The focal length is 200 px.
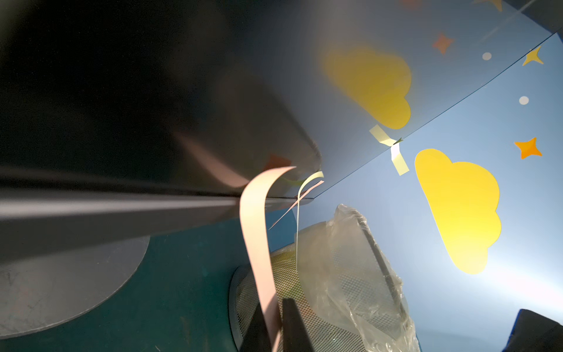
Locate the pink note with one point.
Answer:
(256, 232)

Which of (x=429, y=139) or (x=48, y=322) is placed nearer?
(x=48, y=322)

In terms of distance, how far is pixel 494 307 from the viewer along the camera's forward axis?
546mm

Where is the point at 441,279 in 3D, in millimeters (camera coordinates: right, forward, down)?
(479, 578, 256)

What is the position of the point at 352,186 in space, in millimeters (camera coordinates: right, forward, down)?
(238, 638, 0)

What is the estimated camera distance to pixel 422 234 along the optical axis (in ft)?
1.933

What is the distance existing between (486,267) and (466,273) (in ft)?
0.173

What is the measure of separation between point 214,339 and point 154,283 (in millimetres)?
131

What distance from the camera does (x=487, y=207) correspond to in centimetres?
54.9

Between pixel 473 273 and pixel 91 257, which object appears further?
pixel 473 273

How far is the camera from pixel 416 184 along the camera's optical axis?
0.592 m

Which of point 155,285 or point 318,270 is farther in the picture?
point 318,270

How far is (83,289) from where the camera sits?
0.168 metres

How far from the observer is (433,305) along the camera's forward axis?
582 millimetres

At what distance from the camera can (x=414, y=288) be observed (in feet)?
1.949

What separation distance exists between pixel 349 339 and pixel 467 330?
21.82 inches

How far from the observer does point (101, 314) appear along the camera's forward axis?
0.182m

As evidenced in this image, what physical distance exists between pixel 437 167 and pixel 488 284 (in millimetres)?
332
